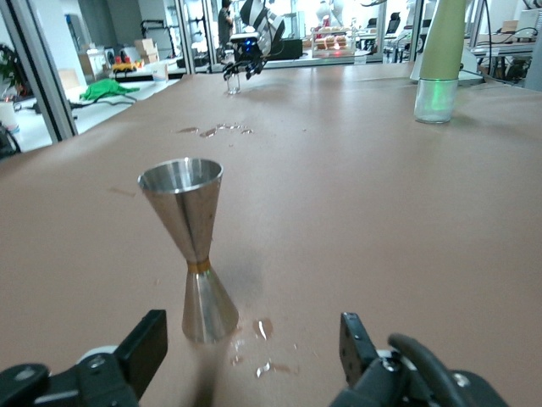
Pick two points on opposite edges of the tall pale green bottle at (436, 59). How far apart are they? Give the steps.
True size ≈ 6.7 cm
Edge pixels: (423, 57), (459, 63)
Size in the image = √((459 - 423)² + (63 - 57)²) = 36 px
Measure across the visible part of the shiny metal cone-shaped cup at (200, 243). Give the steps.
True size ≈ 12.3 cm
Edge pixels: (175, 160), (228, 333)
Size in the image = √((228 - 175)² + (333 - 160)²) = 181 px
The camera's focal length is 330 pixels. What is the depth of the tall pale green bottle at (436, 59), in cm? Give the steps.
Distance from the camera = focal length × true size / size in the image = 330 × 6.7 / 36 = 61.4 cm
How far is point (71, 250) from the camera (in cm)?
33.5
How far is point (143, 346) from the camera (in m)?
0.126
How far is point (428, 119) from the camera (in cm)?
67.0
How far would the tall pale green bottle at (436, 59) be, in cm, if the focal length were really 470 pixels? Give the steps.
Distance from the camera = focal length × true size / size in the image = 470 × 6.7 / 36 = 87.5 cm
